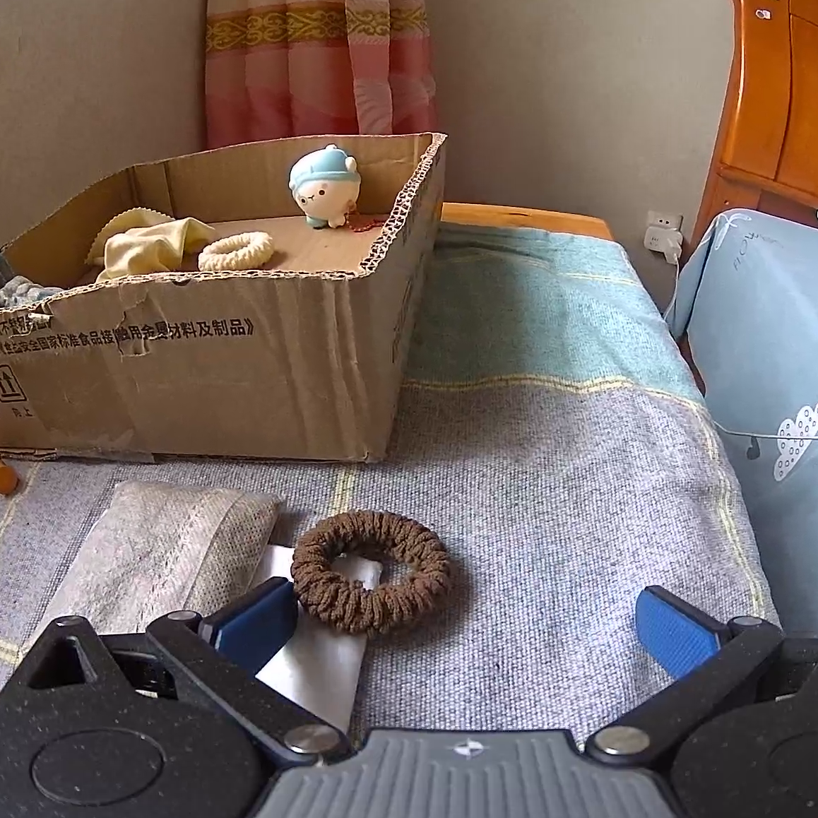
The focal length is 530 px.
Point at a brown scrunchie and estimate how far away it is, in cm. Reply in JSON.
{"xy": [342, 603], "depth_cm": 13.4}
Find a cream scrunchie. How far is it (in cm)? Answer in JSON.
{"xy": [236, 252], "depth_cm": 26.2}
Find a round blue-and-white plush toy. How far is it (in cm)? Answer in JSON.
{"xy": [323, 179], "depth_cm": 28.7}
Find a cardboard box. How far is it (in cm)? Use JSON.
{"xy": [283, 361], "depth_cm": 15.1}
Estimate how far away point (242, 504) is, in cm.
16.2
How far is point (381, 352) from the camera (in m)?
0.16
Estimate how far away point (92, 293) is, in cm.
12.8
